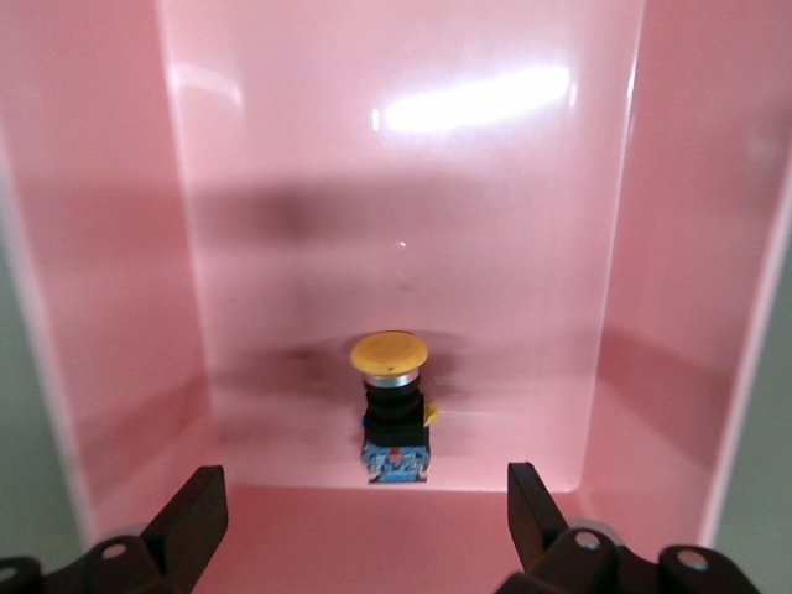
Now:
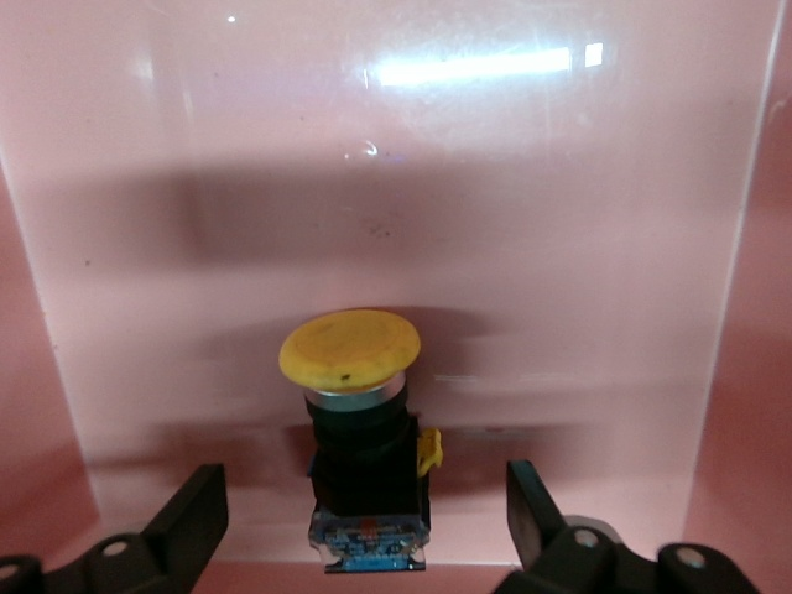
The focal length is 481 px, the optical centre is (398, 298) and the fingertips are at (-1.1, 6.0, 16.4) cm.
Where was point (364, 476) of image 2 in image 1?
[396, 424]
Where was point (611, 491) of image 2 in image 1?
[538, 442]
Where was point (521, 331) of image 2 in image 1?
[486, 345]
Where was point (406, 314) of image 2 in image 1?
[420, 335]
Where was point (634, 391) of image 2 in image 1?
[550, 378]
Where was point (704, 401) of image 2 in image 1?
[593, 379]
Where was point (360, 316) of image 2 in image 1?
[396, 336]
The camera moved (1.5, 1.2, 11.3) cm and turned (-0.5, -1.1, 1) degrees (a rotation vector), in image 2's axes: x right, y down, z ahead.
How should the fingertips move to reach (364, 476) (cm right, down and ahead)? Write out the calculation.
Match in image 1: (396, 424)
Lens distortion: small
With the camera's turn undone = (396, 424) rotated by (0.5, 1.1, -1) degrees = (407, 419)
Shift in y = 419 - 476 = -57 px
Pixels from centre = 419 - 298 = 121 px
Depth = (focal length × move down - pixels from centre × move ahead) / shift = (481 × 1.2 - 121 × 11.3) / (-57) = (577.2 - 1367.3) / (-57) = -790.1 / (-57) = 13.9 cm
Right of the camera = (x - centre x) × depth / focal length = (364 - 398) × 13.9 / 481 = -1.0 cm
Down from the camera = (y - centre y) × depth / focal length = (476 - 298) × 13.9 / 481 = 5.1 cm
Offset = (right, down, depth) - fingertips = (-1.0, 5.1, 13.9) - (-1.1, 6.0, 16.4) = (0.1, -0.9, -2.5) cm
Between the fingers? maybe
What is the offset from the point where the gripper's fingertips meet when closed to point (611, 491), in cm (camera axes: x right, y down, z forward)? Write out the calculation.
Match in image 1: (538, 442)
Lens distortion: small
With the camera's turn undone = (538, 442) rotated by (0.5, 1.1, -1) degrees = (550, 436)
Shift in x = 550 - 611 = -61 px
Pixels from centre = 550 - 398 = 152 px
Depth = (focal length × move right - pixels from centre × move ahead) / shift = (481 × 1.5 - 152 × 11.3) / (-61) = (721.5 - 1717.6) / (-61) = -996.1 / (-61) = 16.3 cm
Right of the camera ≈ 7.4 cm
Down from the camera ≈ 6.7 cm
Offset = (right, down, depth) - fingertips = (7.4, 6.7, 16.3) - (-1.1, 6.0, 16.4) = (8.5, 0.7, -0.1) cm
Between the fingers? no
